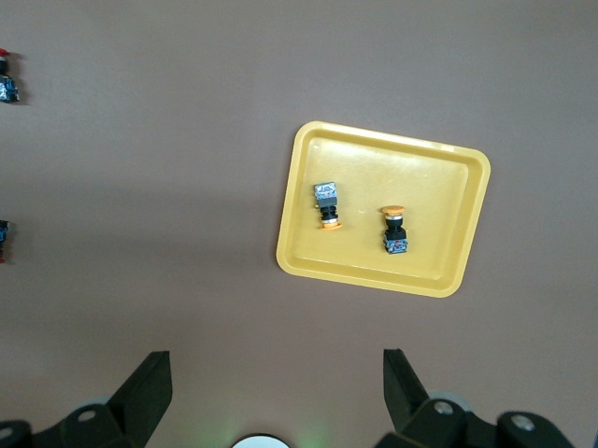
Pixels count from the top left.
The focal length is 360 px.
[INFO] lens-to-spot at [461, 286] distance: 26.3 in
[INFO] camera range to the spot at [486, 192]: 25.0 in
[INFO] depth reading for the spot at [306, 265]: 25.4 in
